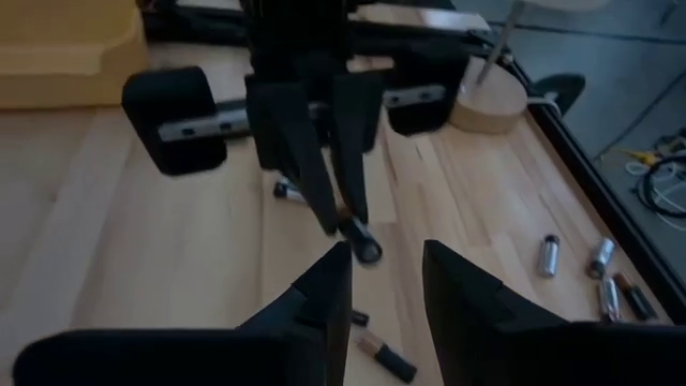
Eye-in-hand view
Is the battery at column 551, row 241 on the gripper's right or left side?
Right for the battery at column 551, row 241.

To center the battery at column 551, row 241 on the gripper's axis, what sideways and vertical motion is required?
It's 20.2 cm right and 11.7 cm down.

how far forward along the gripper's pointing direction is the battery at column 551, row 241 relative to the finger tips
Around 22.4 cm to go.

